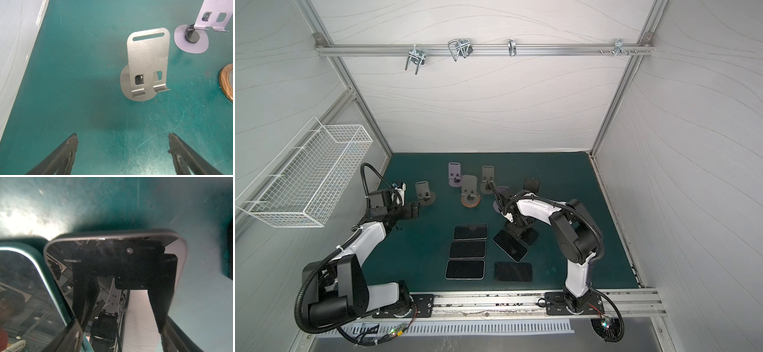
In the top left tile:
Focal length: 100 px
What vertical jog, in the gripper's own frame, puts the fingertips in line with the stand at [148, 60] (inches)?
Up: 2.1in.
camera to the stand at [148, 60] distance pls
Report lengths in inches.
5.4in.
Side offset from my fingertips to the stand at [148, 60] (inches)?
Right: 1.5in.
